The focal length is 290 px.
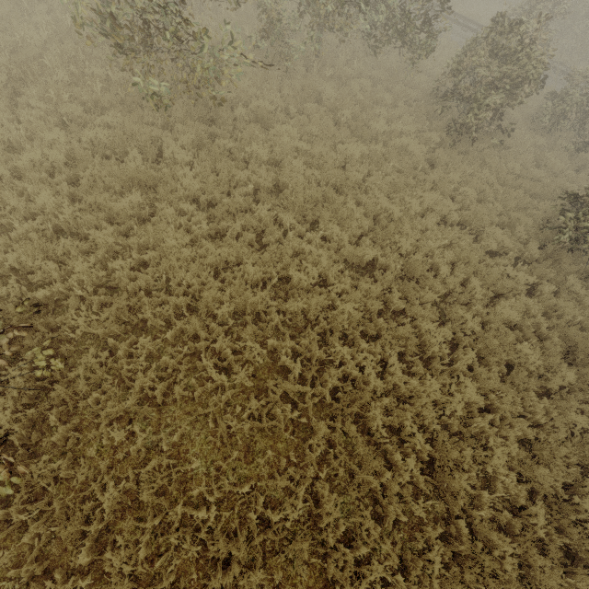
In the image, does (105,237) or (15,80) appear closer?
(105,237)

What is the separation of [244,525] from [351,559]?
1.69 m

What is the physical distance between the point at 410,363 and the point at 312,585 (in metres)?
4.28

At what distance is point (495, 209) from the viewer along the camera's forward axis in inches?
380

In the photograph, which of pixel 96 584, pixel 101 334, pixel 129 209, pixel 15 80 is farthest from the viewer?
pixel 15 80

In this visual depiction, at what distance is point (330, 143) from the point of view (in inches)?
364

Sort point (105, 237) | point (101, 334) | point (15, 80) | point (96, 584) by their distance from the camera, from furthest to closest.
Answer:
point (15, 80) > point (105, 237) > point (101, 334) > point (96, 584)

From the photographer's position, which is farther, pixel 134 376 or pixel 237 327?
pixel 237 327

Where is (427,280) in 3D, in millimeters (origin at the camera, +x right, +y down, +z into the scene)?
(3507, -376, 7766)

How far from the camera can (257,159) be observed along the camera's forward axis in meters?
8.37

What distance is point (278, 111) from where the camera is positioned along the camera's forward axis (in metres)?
10.3

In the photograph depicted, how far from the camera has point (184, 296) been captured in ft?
18.9

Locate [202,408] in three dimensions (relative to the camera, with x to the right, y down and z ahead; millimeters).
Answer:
(-1636, 2031, 5262)

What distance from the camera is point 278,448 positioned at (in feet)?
17.1

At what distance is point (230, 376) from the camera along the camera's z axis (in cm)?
563

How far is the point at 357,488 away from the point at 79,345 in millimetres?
5575

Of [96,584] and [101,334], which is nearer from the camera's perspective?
[96,584]

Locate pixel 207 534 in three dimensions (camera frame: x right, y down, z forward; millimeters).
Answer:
(-1313, 3619, 4445)

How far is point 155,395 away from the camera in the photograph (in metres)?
5.10

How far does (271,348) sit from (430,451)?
360 cm

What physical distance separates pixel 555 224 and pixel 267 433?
459 inches

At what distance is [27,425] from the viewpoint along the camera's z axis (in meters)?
4.49

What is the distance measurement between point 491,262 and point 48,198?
11.1m
